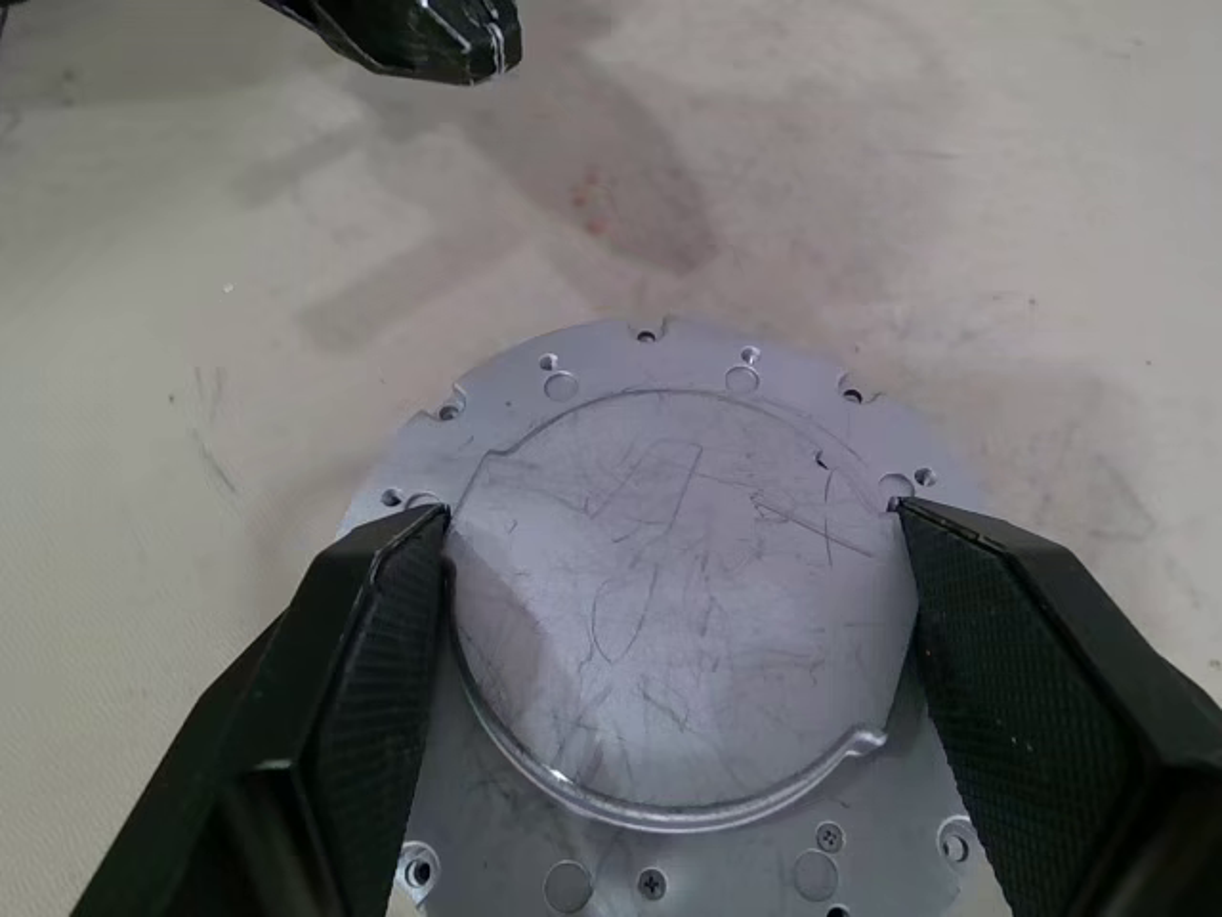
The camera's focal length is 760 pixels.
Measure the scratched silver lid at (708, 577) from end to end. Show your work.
Physical size ≈ 7.1 cm
Endpoints: (543, 336), (835, 763)
Size in the image = √((835 − 543)² + (763 − 336)²) = 517 px
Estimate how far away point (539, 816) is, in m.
0.08
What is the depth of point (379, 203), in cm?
17.0
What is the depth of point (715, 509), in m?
0.10
